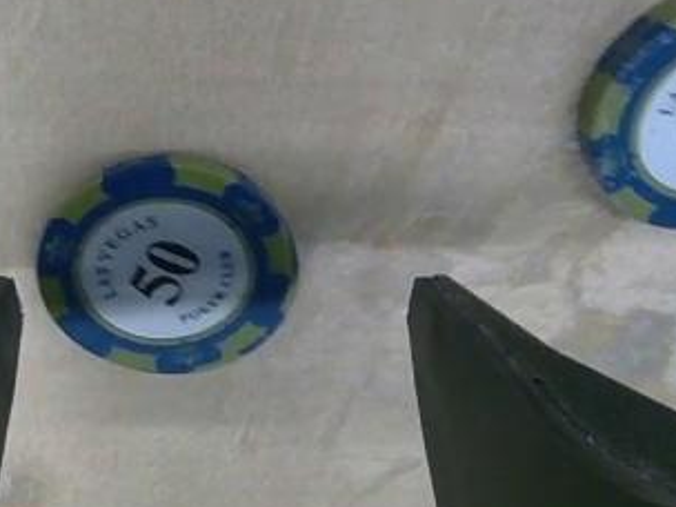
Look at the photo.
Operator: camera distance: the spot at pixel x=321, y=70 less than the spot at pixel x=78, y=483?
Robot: yes
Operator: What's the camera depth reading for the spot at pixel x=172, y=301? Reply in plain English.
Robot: Its depth is about 15.4 cm.
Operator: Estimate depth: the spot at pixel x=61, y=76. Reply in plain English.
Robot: About 13.8 cm from the camera.
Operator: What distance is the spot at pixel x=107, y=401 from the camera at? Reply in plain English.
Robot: Its depth is about 17.5 cm.
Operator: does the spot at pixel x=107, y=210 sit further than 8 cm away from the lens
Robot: yes
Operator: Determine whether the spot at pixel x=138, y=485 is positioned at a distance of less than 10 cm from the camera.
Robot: no
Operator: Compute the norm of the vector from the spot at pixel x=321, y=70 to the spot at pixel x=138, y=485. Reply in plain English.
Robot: About 9.3 cm, straight-line.
